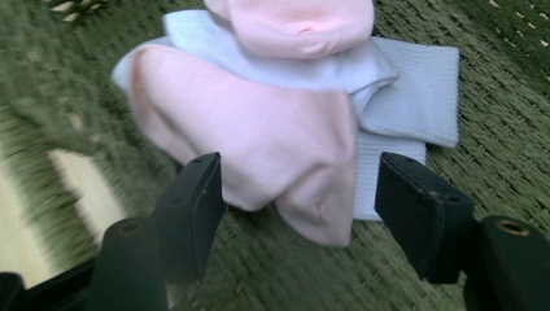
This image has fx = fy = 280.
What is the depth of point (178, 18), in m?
0.176
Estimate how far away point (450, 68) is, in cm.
18.2
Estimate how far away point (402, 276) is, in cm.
17.5
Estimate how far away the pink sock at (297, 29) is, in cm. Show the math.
Physical span: about 7.7 cm
Edges: (234, 29), (371, 29)
Span in the image = 371 - 234 = 137 px
Depth = focal length * physical span / span in the image = 280 * 7.7 / 137 = 15.7 cm
